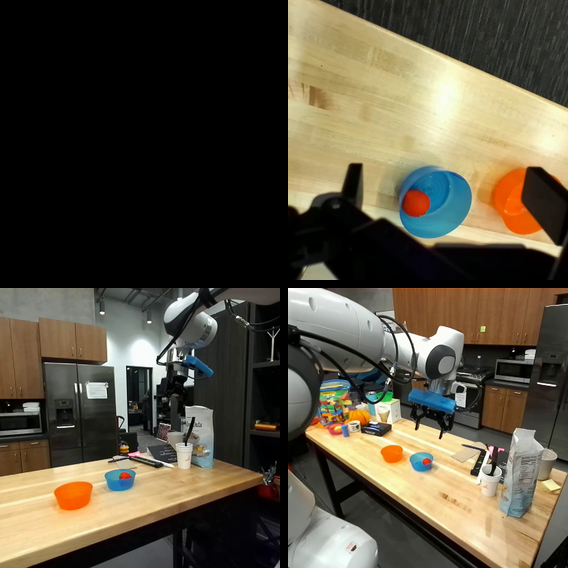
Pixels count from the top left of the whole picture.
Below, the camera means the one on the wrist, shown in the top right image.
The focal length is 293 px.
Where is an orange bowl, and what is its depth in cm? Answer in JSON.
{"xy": [503, 196], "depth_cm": 51.6}
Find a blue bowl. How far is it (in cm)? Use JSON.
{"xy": [444, 221], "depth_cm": 49.4}
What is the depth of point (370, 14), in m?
1.338
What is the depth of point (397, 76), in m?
0.422
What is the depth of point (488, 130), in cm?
49.1
